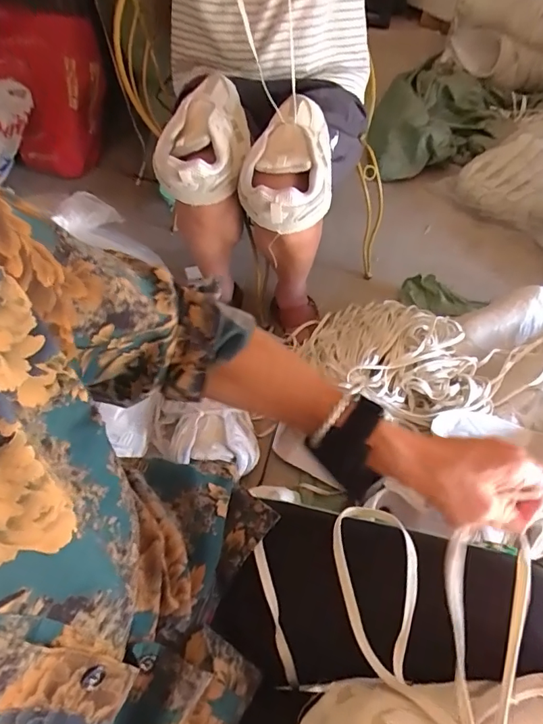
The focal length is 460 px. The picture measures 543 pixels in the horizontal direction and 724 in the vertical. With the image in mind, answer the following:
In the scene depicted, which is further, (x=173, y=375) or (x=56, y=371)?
(x=173, y=375)

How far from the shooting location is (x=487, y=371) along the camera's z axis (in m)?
0.847

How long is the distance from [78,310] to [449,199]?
1680mm

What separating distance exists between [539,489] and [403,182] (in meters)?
1.714

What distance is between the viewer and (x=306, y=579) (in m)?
0.682

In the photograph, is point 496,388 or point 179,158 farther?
point 496,388

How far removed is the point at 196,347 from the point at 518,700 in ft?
1.026

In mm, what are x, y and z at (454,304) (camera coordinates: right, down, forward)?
(452, -141, 1150)

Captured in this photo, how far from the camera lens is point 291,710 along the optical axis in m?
0.407

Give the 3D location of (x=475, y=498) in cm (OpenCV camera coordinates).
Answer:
(13.5, 9.0, 30.7)

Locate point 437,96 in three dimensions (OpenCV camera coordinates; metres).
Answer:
(0.826, -1.321, 2.315)

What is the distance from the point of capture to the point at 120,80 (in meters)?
1.336

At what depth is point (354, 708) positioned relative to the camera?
1.044ft

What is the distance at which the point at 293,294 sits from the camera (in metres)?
1.053

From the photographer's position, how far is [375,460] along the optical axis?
12.91 inches

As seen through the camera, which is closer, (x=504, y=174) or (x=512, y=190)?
(x=512, y=190)

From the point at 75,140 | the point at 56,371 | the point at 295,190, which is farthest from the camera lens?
the point at 75,140

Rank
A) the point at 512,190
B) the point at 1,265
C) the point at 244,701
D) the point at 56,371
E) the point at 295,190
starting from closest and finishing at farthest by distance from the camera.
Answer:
1. the point at 1,265
2. the point at 56,371
3. the point at 244,701
4. the point at 295,190
5. the point at 512,190

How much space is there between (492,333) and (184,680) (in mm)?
830

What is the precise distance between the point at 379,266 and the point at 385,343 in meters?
0.834

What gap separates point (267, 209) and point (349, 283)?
2.351ft

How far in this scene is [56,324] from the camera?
25.9 cm

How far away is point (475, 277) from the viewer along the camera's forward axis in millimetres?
1446
